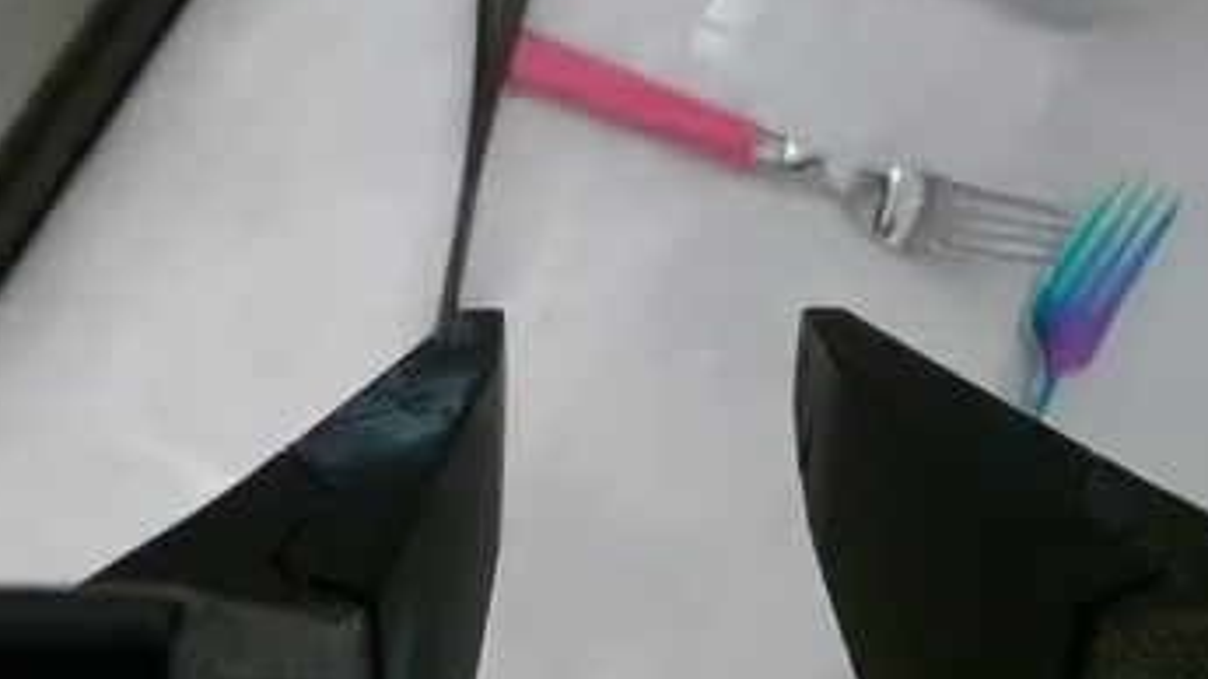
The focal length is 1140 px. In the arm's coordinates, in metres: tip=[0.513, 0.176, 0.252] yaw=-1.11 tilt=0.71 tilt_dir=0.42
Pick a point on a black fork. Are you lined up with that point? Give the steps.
Black fork: pixel (481, 117)
Going straight down, the gripper lands at: (548, 534)
Offset right in the picture ≈ -0.022 m
Offset up in the picture ≈ 0.129 m
Picture right, in the arm's axes = (cos(yaw), sin(yaw)) = (cos(-1.11), sin(-1.11)) = (0.445, -0.896)
Picture up, in the arm's axes = (-sin(yaw), cos(yaw)) = (0.896, 0.445)
Move = offset right × picture right + offset up × picture up = -0.022 × (0.445, -0.896) + 0.129 × (0.896, 0.445) = (0.106, 0.077) m
Goal = tip + move = (0.513, 0.176) + (0.106, 0.077) = (0.619, 0.253) m
Distance to move = √(0.106² + 0.077²) = 0.131 m
Lined up (within 0.02 m)? 0.131 ≥ 0.02, so no
